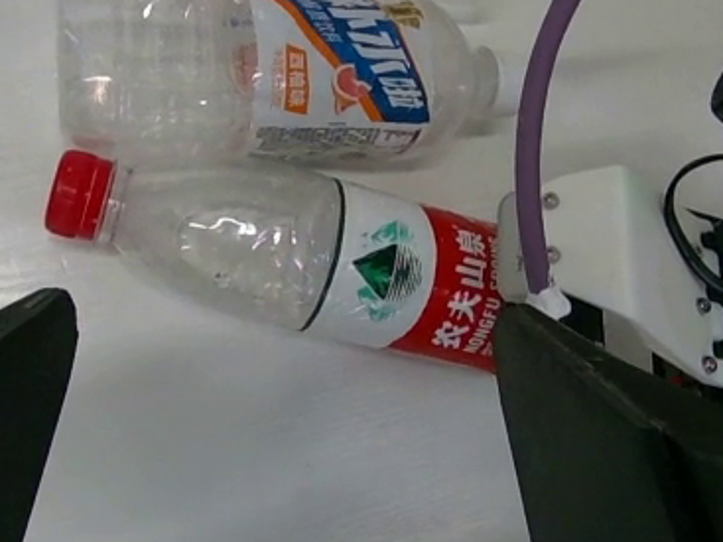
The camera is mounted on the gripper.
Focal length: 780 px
Input: Could you tell me how far to the left or right the red label at [454, 330] is from the fingers, in cm?
Output: right: 6.0cm
Input: How far is the red label at [454, 330] from me, looking through this camera, in cm?
Output: approx. 29.7cm
